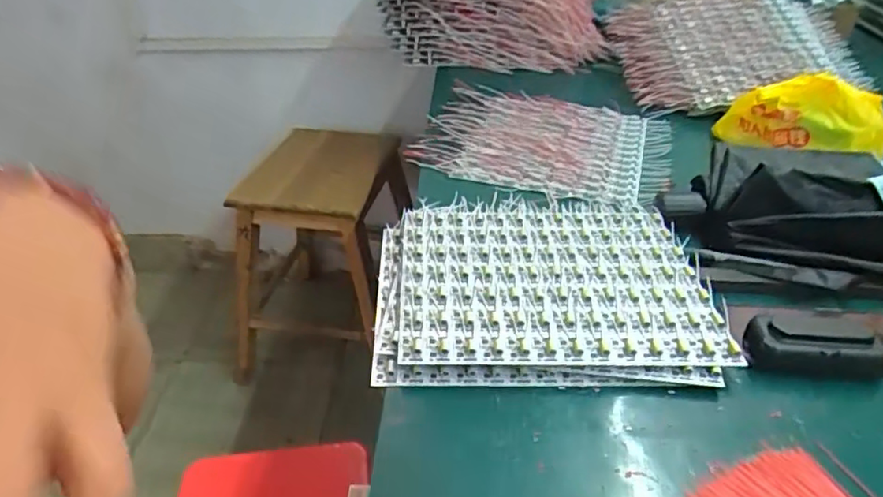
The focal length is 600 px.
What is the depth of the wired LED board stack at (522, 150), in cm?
89.0
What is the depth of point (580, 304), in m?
0.593
